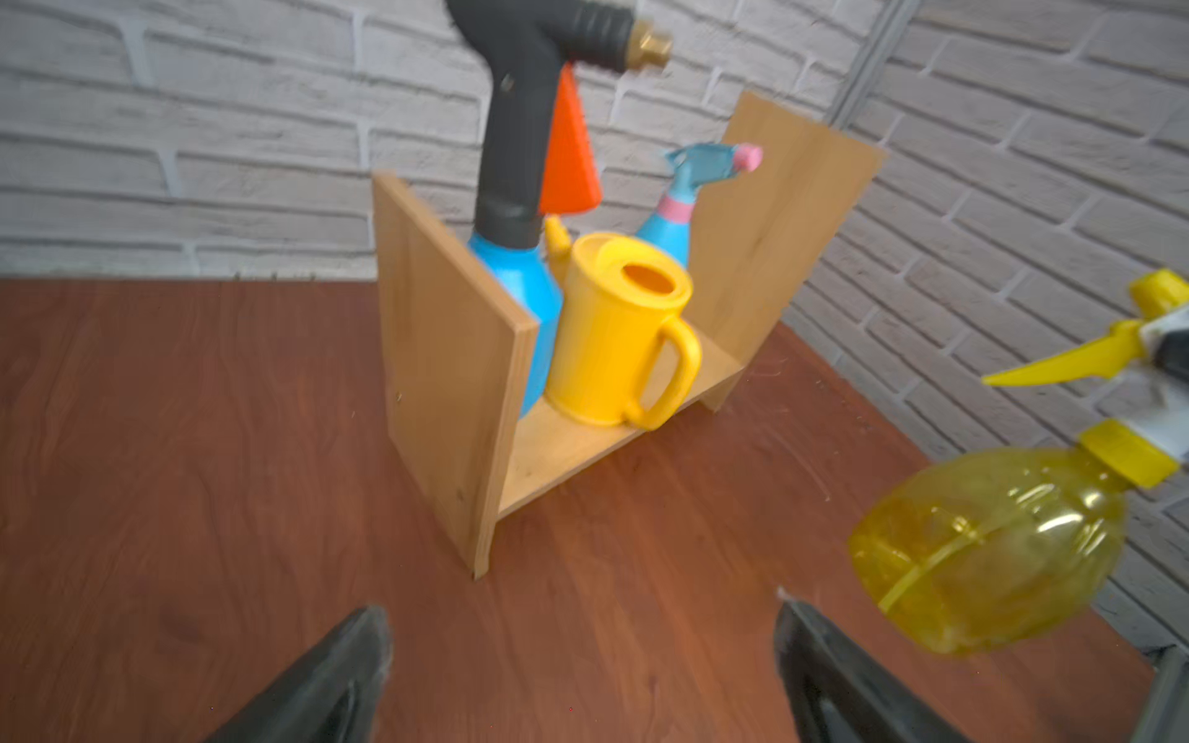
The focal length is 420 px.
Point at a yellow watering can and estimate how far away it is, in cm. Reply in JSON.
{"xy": [625, 287], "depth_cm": 28.7}
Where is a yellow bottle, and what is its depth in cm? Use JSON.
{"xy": [984, 550], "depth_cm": 21.4}
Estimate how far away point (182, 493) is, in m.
0.301
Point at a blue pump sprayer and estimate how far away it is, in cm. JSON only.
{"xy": [703, 163], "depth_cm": 32.9}
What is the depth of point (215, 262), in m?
0.469
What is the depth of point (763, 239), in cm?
44.8
